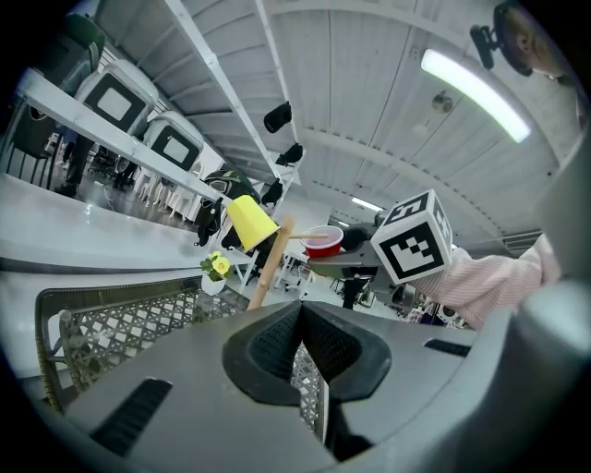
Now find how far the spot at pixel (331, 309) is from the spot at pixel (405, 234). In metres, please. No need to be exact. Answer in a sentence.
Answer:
The Euclidean distance from the spot at pixel (405, 234) to the spot at pixel (331, 309) measures 0.1 meters.
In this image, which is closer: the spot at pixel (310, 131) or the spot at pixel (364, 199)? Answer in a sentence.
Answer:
Between the spot at pixel (310, 131) and the spot at pixel (364, 199), the one that comes first in depth is the spot at pixel (310, 131).
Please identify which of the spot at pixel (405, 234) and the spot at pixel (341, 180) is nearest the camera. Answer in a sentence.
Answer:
Comparing the spot at pixel (405, 234) and the spot at pixel (341, 180), the smaller distance from the camera belongs to the spot at pixel (405, 234).
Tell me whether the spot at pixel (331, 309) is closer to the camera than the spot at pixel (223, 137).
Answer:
Yes.
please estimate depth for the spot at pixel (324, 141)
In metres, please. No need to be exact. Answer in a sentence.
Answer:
Along the camera's viewing axis, the spot at pixel (324, 141) is 2.2 meters out.
